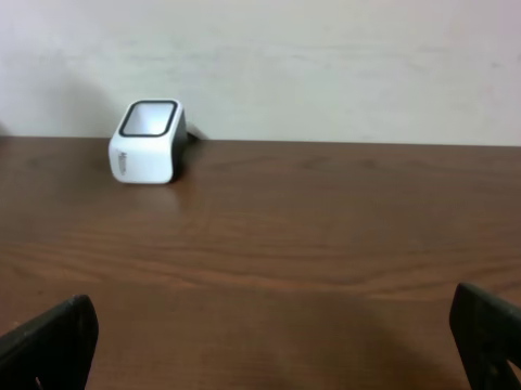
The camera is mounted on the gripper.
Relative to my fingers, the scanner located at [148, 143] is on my left.
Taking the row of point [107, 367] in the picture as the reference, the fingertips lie above it.
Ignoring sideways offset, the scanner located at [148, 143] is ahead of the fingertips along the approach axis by 0.38m.
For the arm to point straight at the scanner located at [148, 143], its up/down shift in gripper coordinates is 0.06m down.
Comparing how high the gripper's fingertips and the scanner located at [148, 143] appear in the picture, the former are lower.
